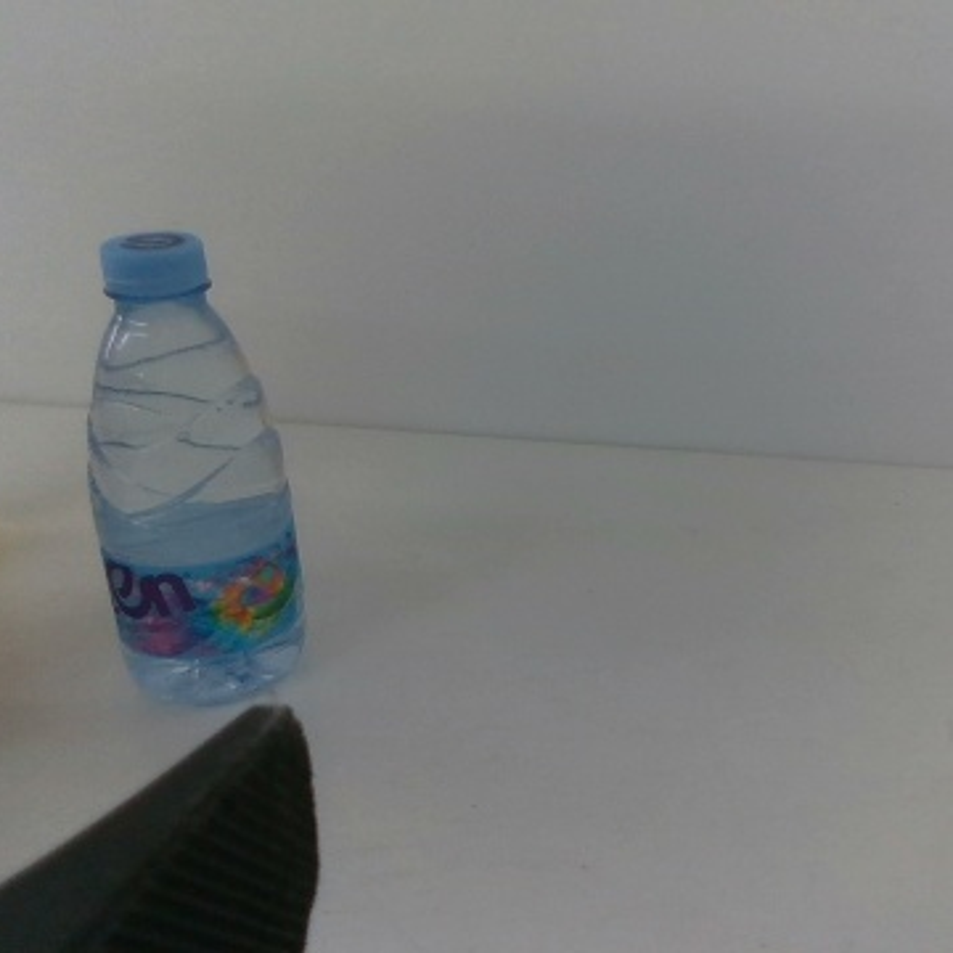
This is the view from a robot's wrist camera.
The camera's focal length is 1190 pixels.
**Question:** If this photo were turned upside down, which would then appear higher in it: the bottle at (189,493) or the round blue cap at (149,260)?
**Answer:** the bottle

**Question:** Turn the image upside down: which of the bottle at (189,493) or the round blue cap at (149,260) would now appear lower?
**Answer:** the round blue cap

